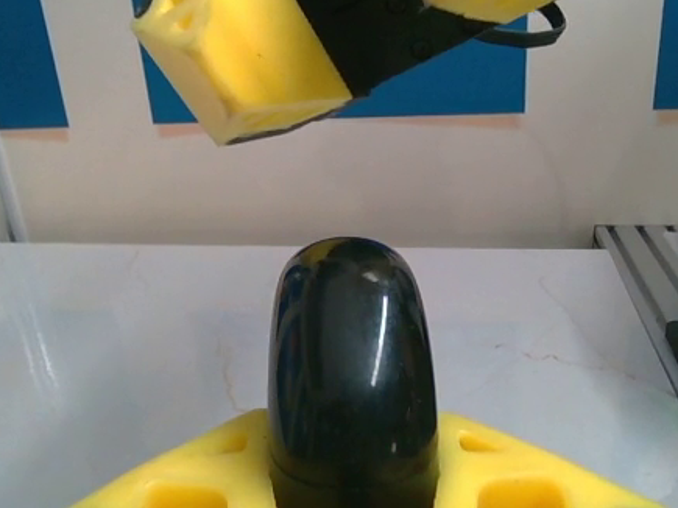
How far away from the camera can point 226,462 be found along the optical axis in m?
0.075

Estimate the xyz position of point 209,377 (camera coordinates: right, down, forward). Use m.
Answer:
(-0.095, 0.091, 0.456)

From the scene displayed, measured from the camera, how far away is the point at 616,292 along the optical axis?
1.708ft

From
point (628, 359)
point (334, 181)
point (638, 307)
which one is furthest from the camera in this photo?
point (334, 181)

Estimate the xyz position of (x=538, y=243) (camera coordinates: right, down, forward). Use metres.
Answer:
(0.221, -0.011, 0.677)

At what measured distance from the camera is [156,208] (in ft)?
2.459

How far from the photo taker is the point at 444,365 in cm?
44.7

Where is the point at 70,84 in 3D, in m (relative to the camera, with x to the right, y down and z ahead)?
(-0.313, -0.198, 0.709)

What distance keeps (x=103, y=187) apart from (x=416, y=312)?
748 millimetres

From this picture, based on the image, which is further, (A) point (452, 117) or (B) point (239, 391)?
(A) point (452, 117)

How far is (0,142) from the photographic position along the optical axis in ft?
2.478

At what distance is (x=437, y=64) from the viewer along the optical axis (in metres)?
0.618

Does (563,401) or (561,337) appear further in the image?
(561,337)

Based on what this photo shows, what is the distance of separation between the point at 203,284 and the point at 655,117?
0.478m

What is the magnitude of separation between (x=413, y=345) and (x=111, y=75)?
2.337ft

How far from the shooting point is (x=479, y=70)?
613mm

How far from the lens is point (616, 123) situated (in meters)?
0.609

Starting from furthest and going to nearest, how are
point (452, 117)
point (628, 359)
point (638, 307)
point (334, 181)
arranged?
point (334, 181) > point (452, 117) > point (638, 307) > point (628, 359)

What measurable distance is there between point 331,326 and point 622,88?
619 mm

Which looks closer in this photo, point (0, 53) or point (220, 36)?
point (220, 36)

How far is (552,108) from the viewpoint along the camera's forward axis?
614 millimetres

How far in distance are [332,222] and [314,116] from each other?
1.801 feet
